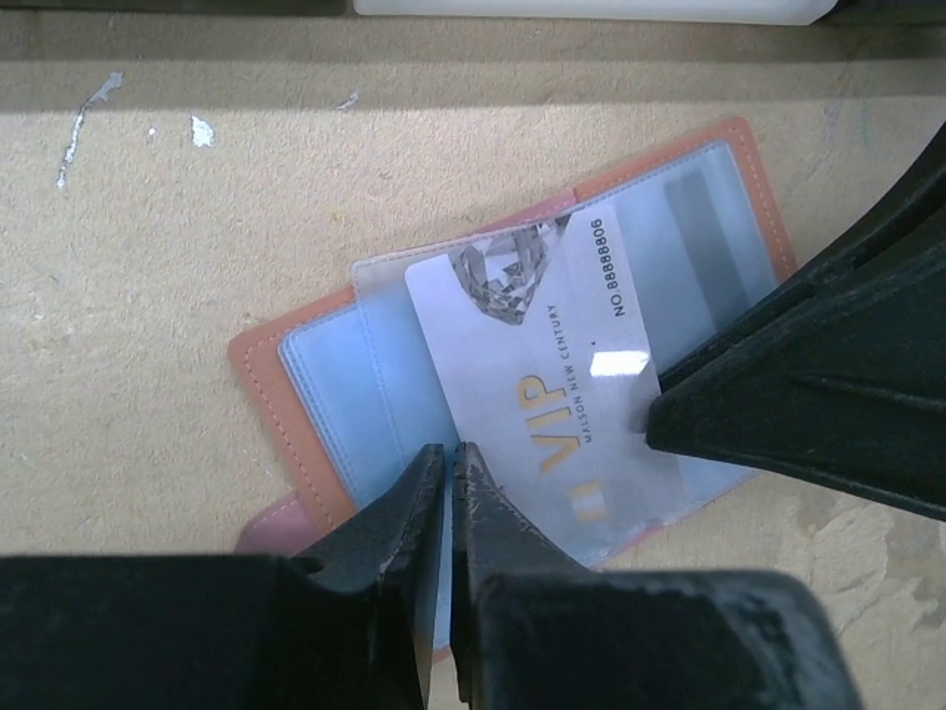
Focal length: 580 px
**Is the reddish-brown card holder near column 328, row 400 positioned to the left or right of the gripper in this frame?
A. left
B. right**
A.

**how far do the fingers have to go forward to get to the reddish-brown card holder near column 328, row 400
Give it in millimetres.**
12 mm

